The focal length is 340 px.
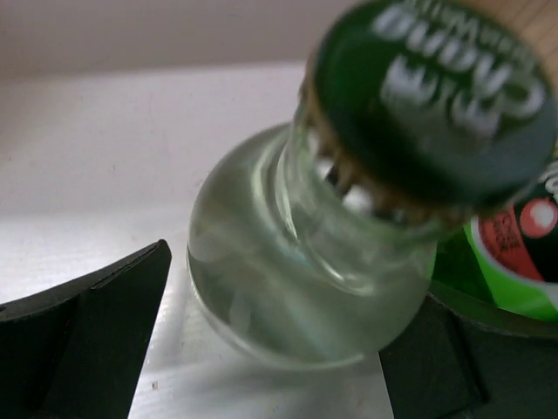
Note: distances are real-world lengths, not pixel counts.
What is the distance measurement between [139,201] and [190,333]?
0.080 metres

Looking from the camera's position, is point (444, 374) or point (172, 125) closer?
point (444, 374)

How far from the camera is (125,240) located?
7.37 inches

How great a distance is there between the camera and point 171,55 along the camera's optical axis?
0.770 ft

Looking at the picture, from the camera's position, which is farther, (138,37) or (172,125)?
(138,37)

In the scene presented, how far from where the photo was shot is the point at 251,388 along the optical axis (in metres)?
0.171

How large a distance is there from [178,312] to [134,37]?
189 millimetres

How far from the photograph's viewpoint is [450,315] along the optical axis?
7.6cm

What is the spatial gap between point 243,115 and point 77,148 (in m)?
0.103

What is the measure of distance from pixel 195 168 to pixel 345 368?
0.142 metres

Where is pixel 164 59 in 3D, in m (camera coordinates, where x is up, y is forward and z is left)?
(0.104, 0.233, 0.078)

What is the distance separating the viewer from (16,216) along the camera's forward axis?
183mm

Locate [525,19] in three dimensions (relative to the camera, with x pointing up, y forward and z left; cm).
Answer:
(13.3, 23.4, -17.1)

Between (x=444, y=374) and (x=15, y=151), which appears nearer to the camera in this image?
(x=444, y=374)

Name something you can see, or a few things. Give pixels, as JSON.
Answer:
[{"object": "green cap", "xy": [427, 109]}]

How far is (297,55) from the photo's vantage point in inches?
9.91

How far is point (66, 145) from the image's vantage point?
0.201 metres

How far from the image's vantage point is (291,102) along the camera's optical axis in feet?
0.773
